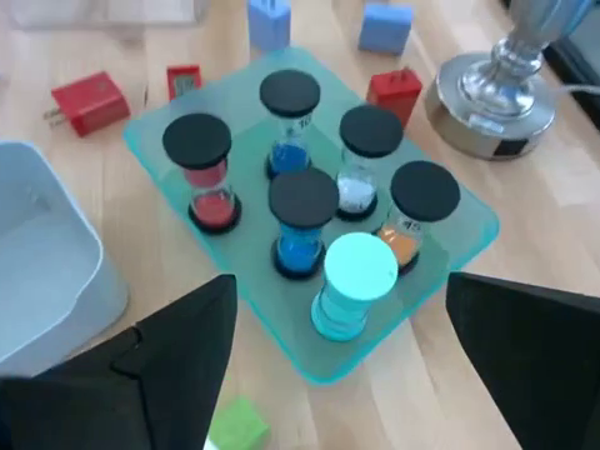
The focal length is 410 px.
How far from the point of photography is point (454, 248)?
35.2 centimetres

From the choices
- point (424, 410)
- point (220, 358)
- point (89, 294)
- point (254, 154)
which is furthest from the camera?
point (254, 154)

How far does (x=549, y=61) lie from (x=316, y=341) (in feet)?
1.494

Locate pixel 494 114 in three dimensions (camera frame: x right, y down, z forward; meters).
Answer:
(0.193, -0.110, 0.396)

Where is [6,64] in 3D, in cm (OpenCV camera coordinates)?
(-31.9, -17.5, 44.5)

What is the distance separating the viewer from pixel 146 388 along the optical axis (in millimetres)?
62

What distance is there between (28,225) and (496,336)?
38.2 cm

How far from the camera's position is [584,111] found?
45.6 centimetres

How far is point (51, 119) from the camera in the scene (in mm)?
410

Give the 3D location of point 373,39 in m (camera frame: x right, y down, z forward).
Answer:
(0.086, -0.218, 0.473)

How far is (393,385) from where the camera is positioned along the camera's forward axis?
303 millimetres

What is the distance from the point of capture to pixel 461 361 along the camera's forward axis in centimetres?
31.4

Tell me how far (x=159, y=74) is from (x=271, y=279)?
10.72 inches

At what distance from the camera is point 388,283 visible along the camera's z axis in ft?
0.778

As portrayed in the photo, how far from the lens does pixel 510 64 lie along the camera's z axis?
370mm

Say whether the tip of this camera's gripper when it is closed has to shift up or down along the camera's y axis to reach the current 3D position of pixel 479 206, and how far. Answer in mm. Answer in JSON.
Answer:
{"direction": "up", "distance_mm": 32}

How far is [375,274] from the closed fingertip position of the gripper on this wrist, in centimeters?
13.5

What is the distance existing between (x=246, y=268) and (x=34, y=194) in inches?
7.25

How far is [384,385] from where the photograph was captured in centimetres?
30.2

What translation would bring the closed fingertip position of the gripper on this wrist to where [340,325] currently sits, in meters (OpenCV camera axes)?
(0.017, 0.056, 0.189)

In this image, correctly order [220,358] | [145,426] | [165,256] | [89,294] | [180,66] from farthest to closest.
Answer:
[180,66], [165,256], [89,294], [220,358], [145,426]

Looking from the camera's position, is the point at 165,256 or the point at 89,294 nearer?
the point at 89,294

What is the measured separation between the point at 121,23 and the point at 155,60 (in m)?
0.079

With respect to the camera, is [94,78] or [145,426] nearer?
[145,426]

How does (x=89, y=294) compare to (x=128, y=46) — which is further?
(x=128, y=46)

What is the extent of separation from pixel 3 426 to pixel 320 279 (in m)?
0.309

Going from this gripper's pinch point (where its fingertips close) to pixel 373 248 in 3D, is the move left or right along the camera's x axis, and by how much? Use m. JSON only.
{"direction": "right", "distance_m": 0.031}
